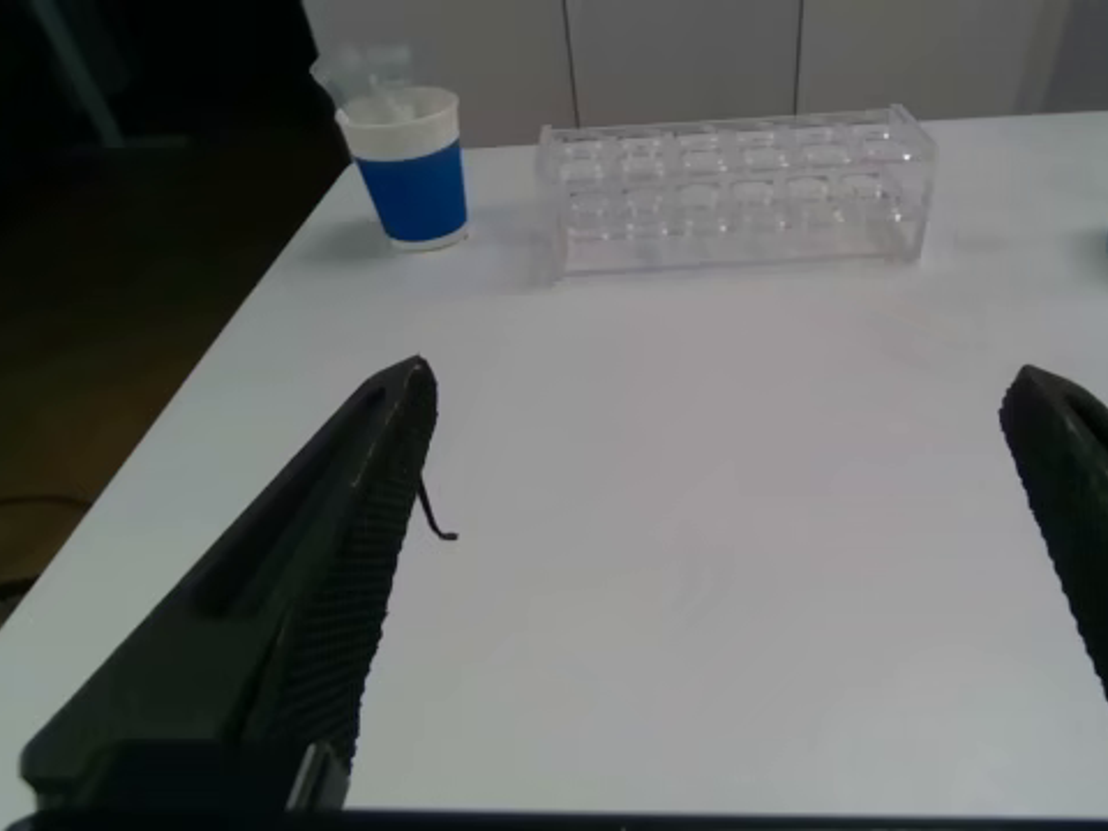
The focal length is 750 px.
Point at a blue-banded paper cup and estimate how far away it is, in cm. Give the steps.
Pixel: (409, 151)
Edges: (395, 92), (409, 248)
Size in pixels = √((409 − 395)² + (248 − 92)²) = 157 px
Physical size ≈ 10.2 cm
Distance from the camera = focal length × physical size ÷ size in pixels = 750 × 10.2 ÷ 157 = 48.7 cm
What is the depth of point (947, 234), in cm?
49.7
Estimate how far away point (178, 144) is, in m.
2.806
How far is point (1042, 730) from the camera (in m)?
0.246
